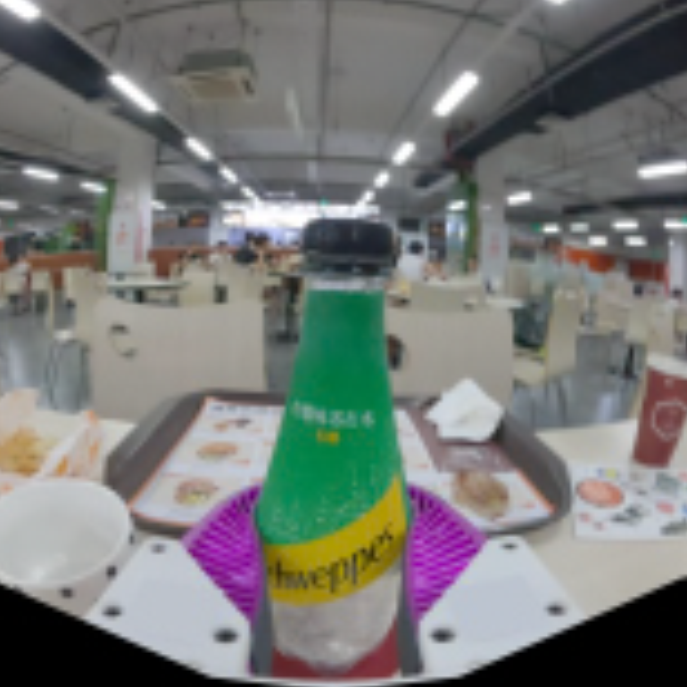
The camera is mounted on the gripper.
> Would you say pixel (448, 78) lies more than 6 m from where the camera is? Yes or no?
No.
> In terms of depth, which comes first from the camera: pixel (631, 524) or the white bowl seen at (51, 528)?
white bowl seen at (51, 528)
> What depth would a depth sensor at the camera report for the white table seen at (595, 555), in m? Just the number.
0.22
> How far away does pixel (252, 198) sit from the point where this was shot, in m? Just the number.
7.10
